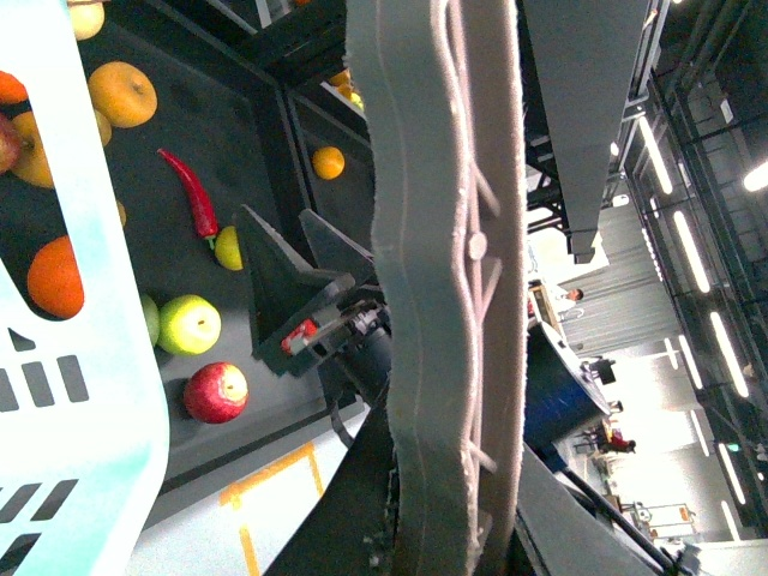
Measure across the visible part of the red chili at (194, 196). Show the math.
Real span ≈ 13.9 cm
Opposite edges: (174, 155), (214, 238)
Span in pixels = √((214 − 174)² + (238 − 155)²) = 92 px
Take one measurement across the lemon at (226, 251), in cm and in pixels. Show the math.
Real span ≈ 6.2 cm
Opposite edges: (223, 230), (230, 268)
Span in pixels = √((230 − 223)² + (268 − 230)²) = 39 px
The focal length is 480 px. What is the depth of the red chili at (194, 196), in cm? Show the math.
Depth = focal length × real span ÷ span in pixels = 480 × 13.9 ÷ 92 = 72.5 cm
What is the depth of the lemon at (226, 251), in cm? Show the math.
Depth = focal length × real span ÷ span in pixels = 480 × 6.2 ÷ 39 = 76.3 cm
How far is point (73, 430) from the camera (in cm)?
22.8
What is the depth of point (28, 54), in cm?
18.8
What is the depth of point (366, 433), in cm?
7.9
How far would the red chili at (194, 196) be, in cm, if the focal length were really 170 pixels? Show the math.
Depth = focal length × real span ÷ span in pixels = 170 × 13.9 ÷ 92 = 25.7 cm
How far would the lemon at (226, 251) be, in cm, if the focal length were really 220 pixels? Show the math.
Depth = focal length × real span ÷ span in pixels = 220 × 6.2 ÷ 39 = 35.0 cm
